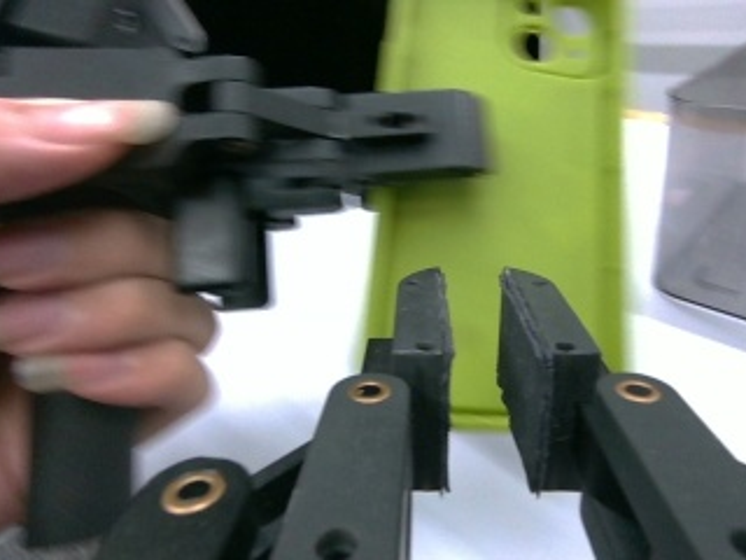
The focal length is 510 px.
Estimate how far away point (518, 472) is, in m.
0.185
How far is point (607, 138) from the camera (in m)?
0.161
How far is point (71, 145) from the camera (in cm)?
9.9
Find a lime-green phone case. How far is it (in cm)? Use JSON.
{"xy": [509, 227], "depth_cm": 15.2}
